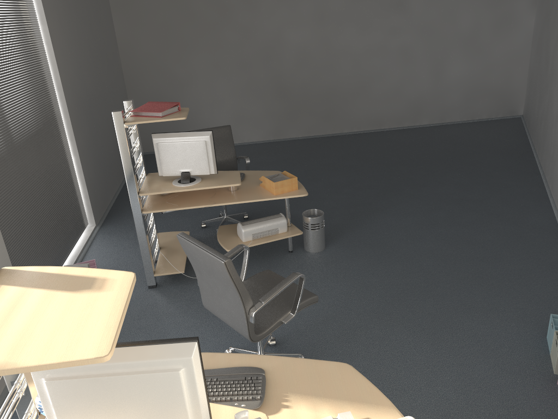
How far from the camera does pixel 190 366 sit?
145cm

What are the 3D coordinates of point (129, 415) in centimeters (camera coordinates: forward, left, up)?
(150, 46, -64)

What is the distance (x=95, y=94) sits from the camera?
6.12 metres

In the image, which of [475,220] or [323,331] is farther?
[475,220]

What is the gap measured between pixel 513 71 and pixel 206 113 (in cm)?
548

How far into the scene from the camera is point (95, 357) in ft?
3.81

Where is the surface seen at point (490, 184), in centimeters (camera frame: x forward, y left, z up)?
(596, -261, 31)

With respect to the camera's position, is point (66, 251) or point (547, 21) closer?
point (66, 251)

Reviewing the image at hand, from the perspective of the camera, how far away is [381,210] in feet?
17.9

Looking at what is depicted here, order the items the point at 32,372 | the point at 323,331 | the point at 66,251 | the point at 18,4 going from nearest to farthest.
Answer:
the point at 32,372
the point at 323,331
the point at 18,4
the point at 66,251

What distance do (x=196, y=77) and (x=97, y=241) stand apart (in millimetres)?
3802

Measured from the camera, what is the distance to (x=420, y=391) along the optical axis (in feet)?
9.63

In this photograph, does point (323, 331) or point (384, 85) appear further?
point (384, 85)

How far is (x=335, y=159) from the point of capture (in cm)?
733

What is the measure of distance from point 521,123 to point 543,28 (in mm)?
1770

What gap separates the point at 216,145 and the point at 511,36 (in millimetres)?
6079

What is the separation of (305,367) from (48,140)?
143 inches

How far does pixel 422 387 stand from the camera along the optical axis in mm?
2970

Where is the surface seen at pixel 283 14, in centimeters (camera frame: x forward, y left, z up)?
(780, -7, 314)

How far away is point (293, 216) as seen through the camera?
5.48m

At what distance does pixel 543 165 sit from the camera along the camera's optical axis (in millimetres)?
6188

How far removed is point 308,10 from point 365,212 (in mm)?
4056

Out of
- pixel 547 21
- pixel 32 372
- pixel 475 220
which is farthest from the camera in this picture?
pixel 547 21
